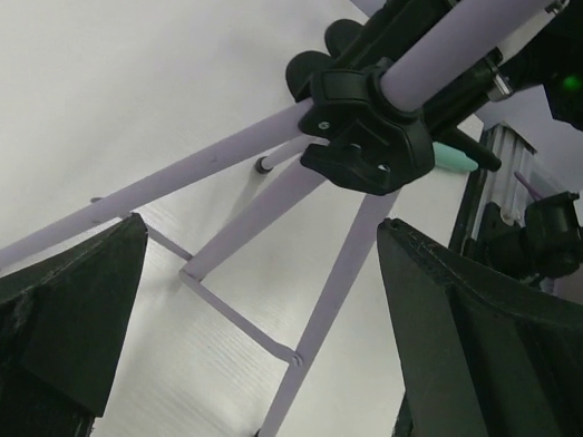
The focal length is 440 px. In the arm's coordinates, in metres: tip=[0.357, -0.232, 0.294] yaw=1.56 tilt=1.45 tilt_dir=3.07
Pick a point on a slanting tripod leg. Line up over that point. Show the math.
Slanting tripod leg: pixel (373, 211)
Where the gripper would land: (124, 357)
Gap right in the image ≈ 0.065 m
Gap up in the image ≈ 0.032 m
Image right, in the arm's axes = (cos(yaw), sin(yaw)) = (cos(1.56), sin(1.56)) = (0.011, 1.000)
Image up, in the arm's axes = (-sin(yaw), cos(yaw)) = (-1.000, 0.011)
Move = gap right × image right + gap up × image up = 0.065 × (0.011, 1.000) + 0.032 × (-1.000, 0.011) = (-0.031, 0.065) m
New position = tip + move = (0.357, -0.232) + (-0.031, 0.065) = (0.326, -0.167) m
Length of the move = √((-0.031)² + 0.065²) = 0.072 m
Already lined up (within 0.02 m)? 0.072 ≥ 0.02, so no
